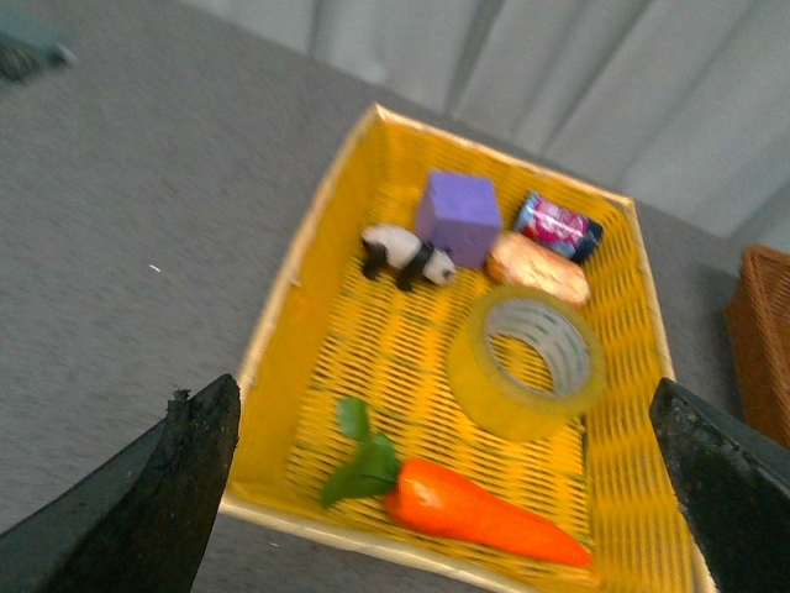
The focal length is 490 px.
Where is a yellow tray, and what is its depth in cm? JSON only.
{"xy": [338, 334], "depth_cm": 37.5}
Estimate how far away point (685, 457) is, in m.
0.088
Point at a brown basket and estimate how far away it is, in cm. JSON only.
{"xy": [758, 309], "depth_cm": 44.3}
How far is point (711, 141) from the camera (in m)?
0.556
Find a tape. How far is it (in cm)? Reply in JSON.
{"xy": [514, 410], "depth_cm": 33.2}
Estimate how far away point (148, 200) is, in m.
0.414
